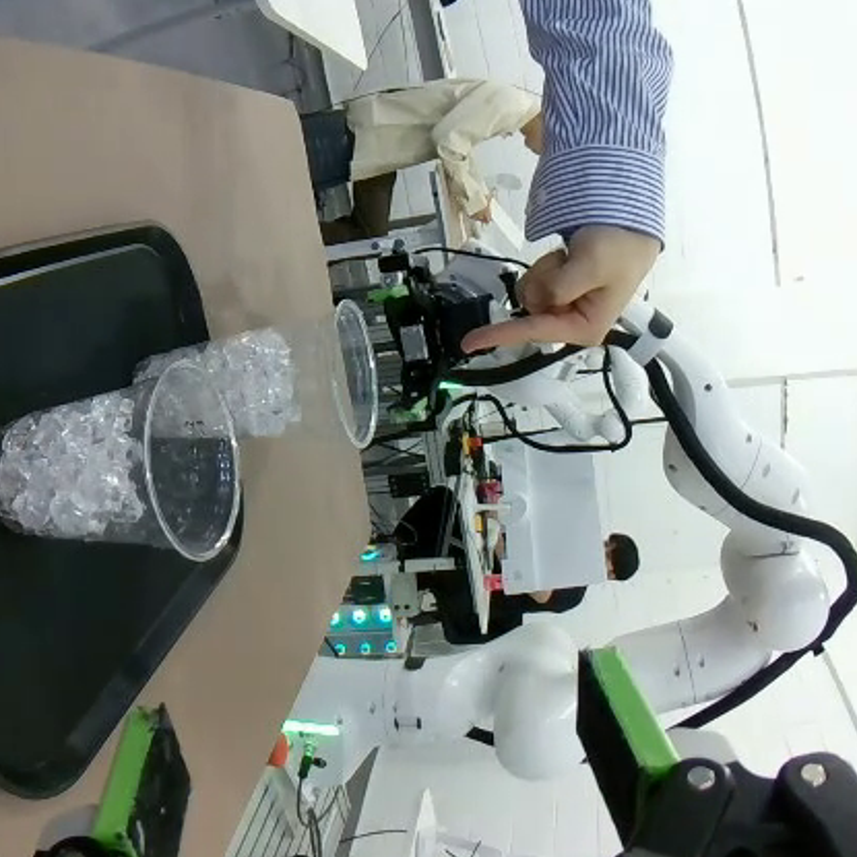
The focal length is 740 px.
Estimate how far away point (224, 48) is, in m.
2.87
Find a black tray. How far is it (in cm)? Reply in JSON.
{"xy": [36, 635], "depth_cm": 37.2}
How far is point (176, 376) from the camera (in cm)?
33.5
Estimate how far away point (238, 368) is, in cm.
41.6
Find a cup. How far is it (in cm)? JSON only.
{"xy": [129, 465], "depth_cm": 30.8}
